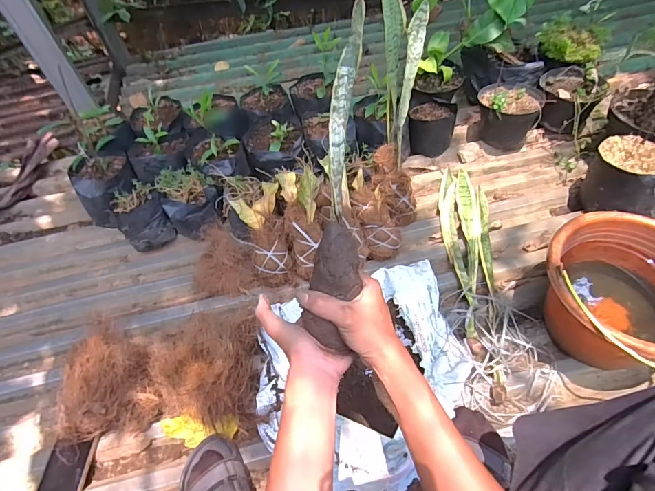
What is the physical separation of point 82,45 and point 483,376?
1748 mm

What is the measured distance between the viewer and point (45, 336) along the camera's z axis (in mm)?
892

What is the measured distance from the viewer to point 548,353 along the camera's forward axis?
0.73 metres

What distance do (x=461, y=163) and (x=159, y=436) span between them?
96.3 centimetres

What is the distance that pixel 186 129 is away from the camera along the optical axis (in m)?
1.10

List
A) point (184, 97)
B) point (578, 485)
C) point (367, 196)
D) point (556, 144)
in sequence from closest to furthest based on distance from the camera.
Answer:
point (578, 485) → point (367, 196) → point (556, 144) → point (184, 97)

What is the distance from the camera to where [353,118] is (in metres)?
1.05

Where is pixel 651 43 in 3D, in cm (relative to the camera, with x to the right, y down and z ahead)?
(71.0, -44.3, 84.2)

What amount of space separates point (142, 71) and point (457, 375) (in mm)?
1554

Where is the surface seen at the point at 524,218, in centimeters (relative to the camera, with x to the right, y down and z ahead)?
(50.1, -6.9, 98.6)

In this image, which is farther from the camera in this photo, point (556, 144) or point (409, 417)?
point (556, 144)

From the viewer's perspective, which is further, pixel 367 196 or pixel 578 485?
pixel 367 196

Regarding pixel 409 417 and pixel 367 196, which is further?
pixel 367 196

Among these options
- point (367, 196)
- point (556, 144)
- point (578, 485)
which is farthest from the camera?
point (556, 144)

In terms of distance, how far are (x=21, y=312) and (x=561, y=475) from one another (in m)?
1.10

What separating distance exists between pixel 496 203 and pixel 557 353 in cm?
40.2

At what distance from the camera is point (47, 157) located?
4.044ft

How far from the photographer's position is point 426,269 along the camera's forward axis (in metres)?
0.84

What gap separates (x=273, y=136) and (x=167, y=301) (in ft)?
1.56

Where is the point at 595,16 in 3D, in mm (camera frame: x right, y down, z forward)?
(802, -683, 1154)

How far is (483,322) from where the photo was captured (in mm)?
777

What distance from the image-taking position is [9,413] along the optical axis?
2.594 feet

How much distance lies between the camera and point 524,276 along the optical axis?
0.86 m
